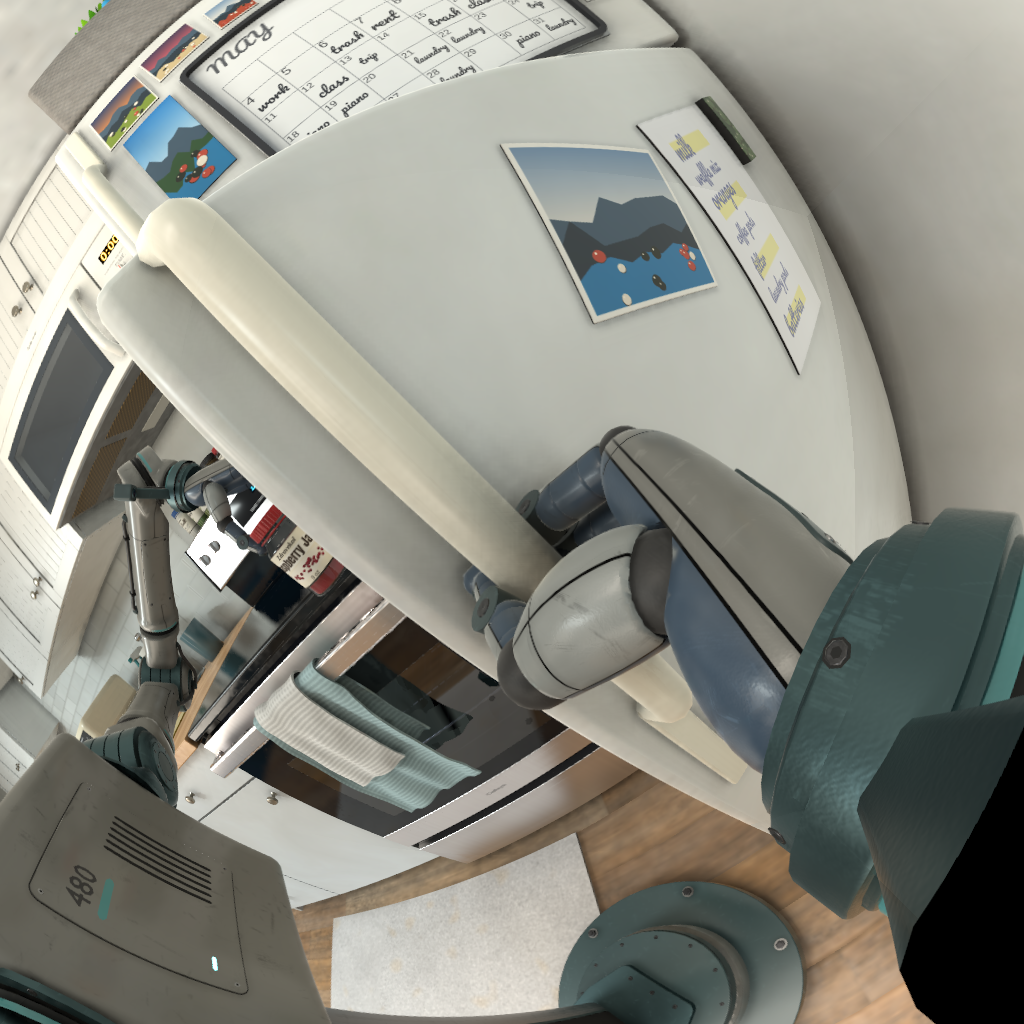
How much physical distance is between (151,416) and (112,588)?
0.822 meters

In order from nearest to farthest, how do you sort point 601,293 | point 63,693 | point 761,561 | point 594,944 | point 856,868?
1. point 856,868
2. point 761,561
3. point 601,293
4. point 594,944
5. point 63,693

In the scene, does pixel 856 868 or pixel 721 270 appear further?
pixel 721 270

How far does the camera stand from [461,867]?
41.53 inches

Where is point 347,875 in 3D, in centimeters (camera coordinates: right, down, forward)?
(-54.9, 121.3, 103.0)

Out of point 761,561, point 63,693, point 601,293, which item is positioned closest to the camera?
point 761,561

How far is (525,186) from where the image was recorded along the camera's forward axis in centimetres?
18.9

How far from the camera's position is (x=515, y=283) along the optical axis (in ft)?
0.625

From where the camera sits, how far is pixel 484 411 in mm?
186

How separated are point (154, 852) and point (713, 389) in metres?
0.518

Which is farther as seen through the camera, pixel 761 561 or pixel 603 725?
pixel 603 725

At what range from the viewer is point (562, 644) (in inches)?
3.52

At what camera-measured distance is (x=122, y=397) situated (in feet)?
2.238

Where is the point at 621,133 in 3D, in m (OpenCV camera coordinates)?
(0.080, -0.275, 0.227)

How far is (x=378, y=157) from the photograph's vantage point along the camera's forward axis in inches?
6.03

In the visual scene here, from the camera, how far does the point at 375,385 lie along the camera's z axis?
11.3cm

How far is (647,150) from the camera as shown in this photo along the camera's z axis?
23.6cm

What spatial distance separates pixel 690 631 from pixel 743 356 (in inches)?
11.63

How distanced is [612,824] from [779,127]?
4.655ft

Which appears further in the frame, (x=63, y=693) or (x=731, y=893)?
(x=63, y=693)

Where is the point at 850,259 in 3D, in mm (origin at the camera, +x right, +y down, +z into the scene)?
(490, -366, 423)

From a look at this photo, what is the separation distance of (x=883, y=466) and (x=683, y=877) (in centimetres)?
91.2

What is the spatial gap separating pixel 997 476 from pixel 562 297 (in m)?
0.760
